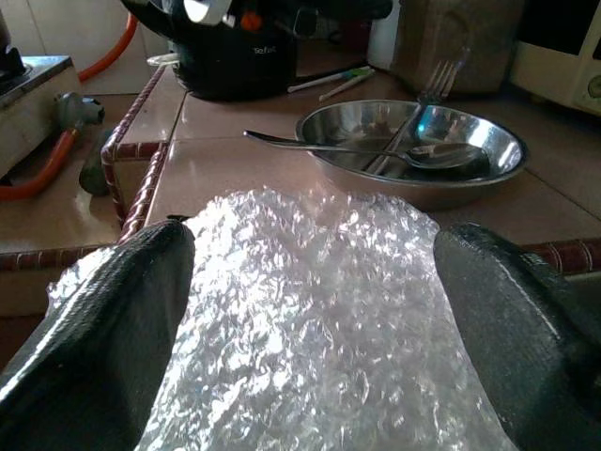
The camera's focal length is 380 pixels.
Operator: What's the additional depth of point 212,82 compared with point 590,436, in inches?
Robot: roughly 14.8 inches
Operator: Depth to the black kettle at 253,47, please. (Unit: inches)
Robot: roughly 16.1 inches
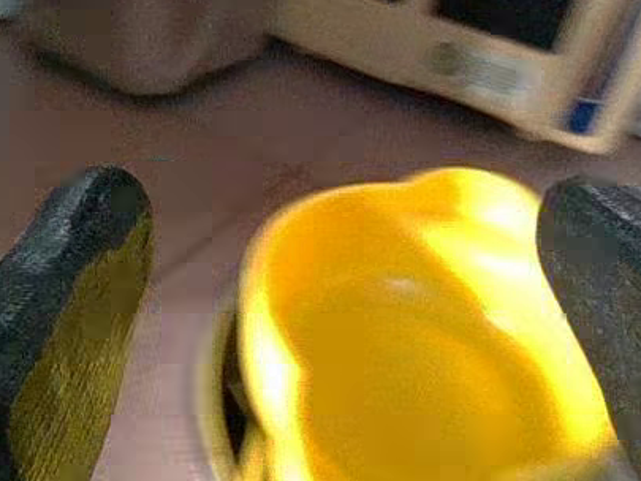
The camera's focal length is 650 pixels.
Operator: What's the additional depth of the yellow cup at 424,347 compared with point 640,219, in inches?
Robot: roughly 5.1 inches
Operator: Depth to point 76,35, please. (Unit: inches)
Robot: roughly 12.1 inches
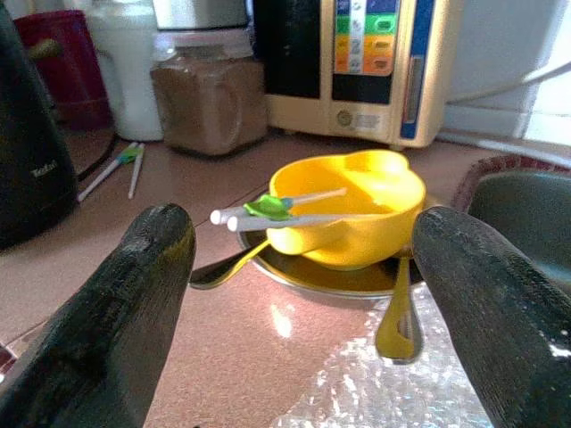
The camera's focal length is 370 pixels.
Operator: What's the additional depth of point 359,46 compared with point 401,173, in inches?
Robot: roughly 4.5 inches
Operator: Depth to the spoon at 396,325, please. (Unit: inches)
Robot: roughly 6.2 inches
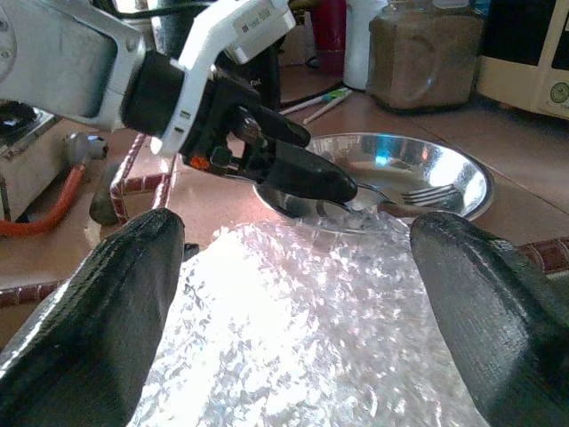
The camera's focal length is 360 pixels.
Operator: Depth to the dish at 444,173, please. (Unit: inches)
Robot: roughly 10.4 inches
